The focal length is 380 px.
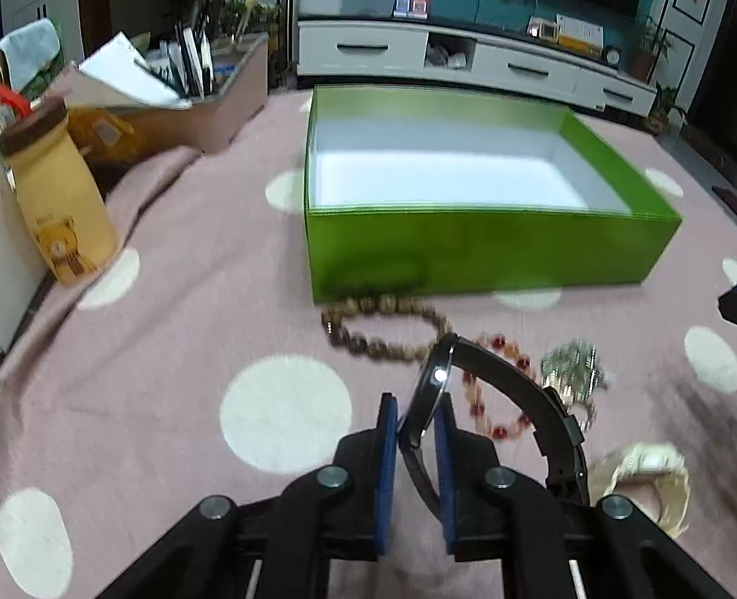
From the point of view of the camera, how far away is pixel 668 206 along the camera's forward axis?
0.23m

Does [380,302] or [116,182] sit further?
[116,182]

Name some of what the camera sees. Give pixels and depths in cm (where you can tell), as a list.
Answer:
- red bead bracelet [500, 432]
- black wristwatch [436, 382]: 10.4 cm
- brown bead bracelet [383, 326]
- TV cabinet [476, 58]: 153.4 cm
- green box [476, 248]: 21.9 cm
- yellow jar [56, 204]

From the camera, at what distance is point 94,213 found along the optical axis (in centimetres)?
24.1

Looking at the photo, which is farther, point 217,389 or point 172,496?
point 217,389

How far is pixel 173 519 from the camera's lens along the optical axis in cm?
14.9

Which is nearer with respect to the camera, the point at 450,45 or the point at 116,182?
the point at 116,182

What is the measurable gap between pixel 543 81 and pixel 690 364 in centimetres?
193.1

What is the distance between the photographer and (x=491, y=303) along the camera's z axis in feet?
0.82

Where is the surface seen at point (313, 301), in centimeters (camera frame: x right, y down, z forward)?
(-3.6, 0.1, 24.4)

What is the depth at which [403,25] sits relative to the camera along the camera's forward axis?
1.41 metres

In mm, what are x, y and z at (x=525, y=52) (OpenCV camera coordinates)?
(734, -1231, 1480)

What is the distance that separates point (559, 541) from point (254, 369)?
18.6 cm

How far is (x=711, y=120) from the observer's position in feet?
5.67

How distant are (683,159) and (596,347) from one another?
248.7 cm

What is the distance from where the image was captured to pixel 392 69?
159.4 centimetres

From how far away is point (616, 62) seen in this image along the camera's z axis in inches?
61.46

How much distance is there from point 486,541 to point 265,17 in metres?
2.04
